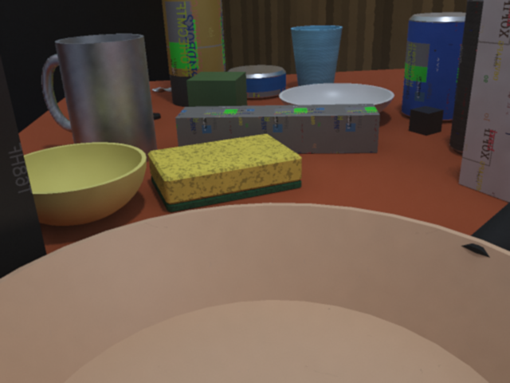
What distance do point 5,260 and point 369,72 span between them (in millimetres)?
728

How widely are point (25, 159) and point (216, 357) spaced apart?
241mm

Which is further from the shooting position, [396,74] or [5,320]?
[396,74]

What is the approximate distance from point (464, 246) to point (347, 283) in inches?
2.23

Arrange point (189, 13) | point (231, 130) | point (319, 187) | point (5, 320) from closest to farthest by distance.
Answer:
point (5, 320)
point (319, 187)
point (231, 130)
point (189, 13)

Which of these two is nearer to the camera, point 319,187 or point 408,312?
point 408,312

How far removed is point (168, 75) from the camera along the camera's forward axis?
12.742 feet

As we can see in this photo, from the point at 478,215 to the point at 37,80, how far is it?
330.4 centimetres

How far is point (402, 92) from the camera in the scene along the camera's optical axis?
68.8 cm

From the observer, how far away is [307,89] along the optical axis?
61.2 centimetres

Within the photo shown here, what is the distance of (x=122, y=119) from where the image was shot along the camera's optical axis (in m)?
0.427

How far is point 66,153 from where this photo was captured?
38.9 cm

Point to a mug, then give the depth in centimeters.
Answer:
[103, 90], 41.3 centimeters

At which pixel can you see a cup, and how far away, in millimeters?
(315,53), 673 millimeters

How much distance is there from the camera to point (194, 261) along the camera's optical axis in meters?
0.244

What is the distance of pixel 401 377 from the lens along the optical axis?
0.196 meters

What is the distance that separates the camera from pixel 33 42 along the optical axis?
3.082m

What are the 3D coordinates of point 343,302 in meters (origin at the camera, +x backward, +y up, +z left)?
(-0.238, -0.054, -0.043)

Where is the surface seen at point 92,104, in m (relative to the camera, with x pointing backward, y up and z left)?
(-0.417, 0.073, 0.138)
